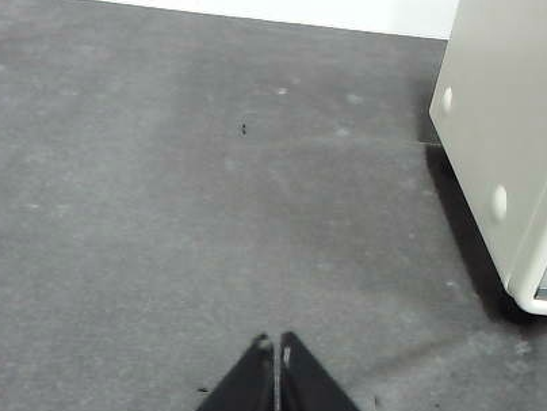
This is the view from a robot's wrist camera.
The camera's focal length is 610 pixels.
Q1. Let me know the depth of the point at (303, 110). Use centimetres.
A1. 51 centimetres

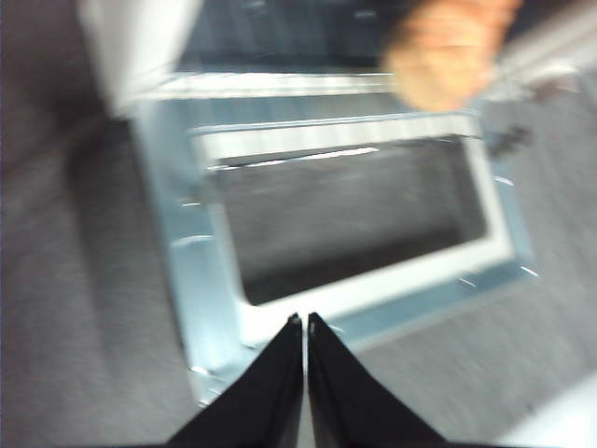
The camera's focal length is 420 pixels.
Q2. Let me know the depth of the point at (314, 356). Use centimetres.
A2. 9 centimetres

